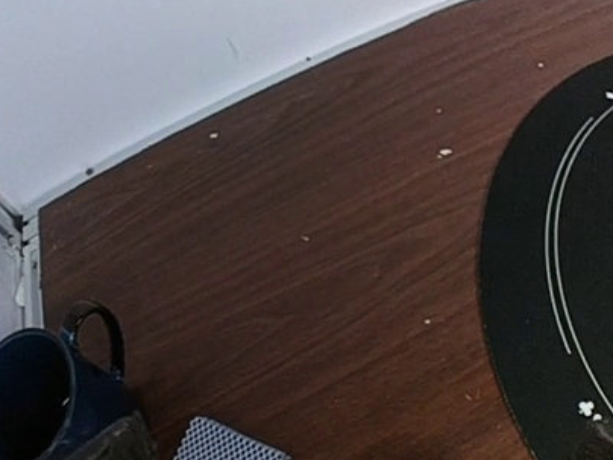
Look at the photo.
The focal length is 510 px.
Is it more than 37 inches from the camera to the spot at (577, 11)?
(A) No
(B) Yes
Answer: (A)
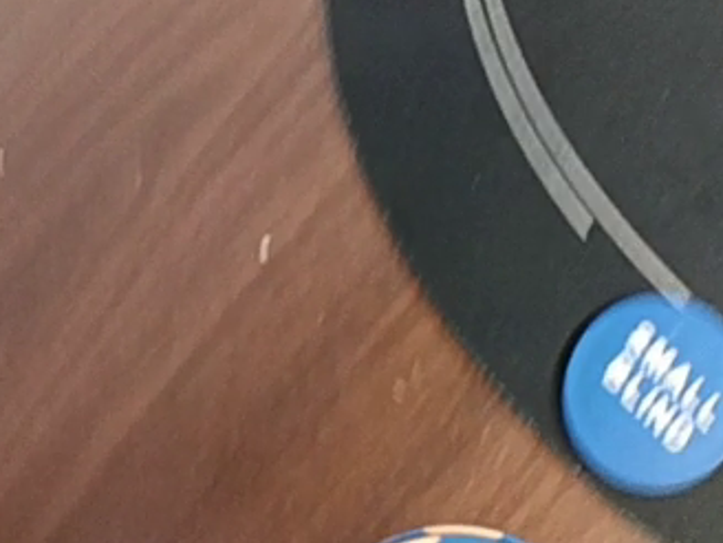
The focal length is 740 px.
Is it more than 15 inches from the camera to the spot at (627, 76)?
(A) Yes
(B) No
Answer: (B)
